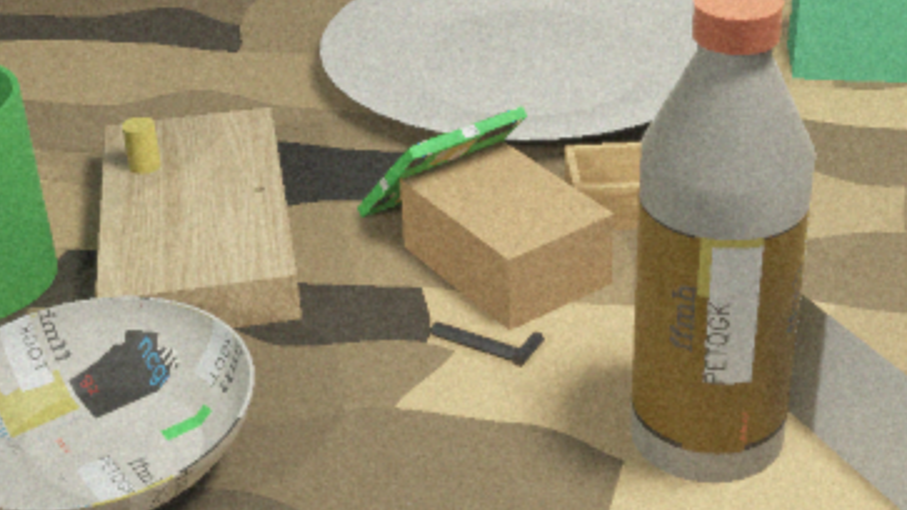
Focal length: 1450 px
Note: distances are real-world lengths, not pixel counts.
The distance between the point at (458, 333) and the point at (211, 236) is 12.8 cm.
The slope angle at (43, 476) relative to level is 0 deg.
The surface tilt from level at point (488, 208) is 0 deg.
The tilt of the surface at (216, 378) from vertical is 42 deg.
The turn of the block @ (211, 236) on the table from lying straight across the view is 80 deg.
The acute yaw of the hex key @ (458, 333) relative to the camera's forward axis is 58 deg.
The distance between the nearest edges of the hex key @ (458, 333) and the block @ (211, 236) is 6.1 cm.
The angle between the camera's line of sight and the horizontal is 34 deg.
